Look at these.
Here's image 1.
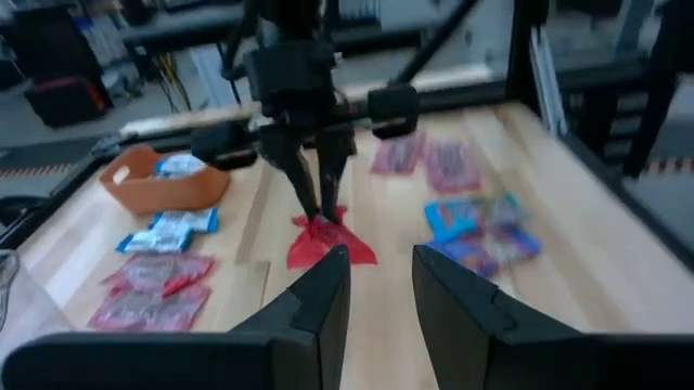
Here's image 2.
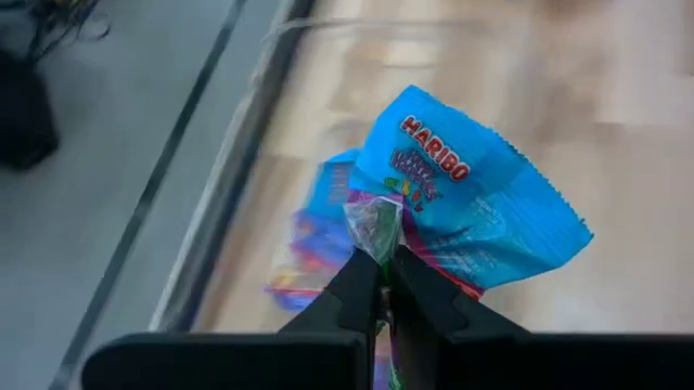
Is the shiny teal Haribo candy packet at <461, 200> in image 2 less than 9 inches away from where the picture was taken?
Yes.
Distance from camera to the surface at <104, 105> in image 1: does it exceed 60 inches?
Yes.
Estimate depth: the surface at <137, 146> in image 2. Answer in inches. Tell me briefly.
About 66.9 inches from the camera.
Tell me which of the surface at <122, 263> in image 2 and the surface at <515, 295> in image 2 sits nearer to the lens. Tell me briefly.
The surface at <515, 295> in image 2, I think.
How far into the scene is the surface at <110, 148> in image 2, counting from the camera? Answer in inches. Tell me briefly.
69.0 inches.
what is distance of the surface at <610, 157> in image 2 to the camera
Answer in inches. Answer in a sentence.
Its depth is about 9.5 inches.
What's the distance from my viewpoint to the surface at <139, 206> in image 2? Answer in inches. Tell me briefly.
Approximately 62.5 inches.
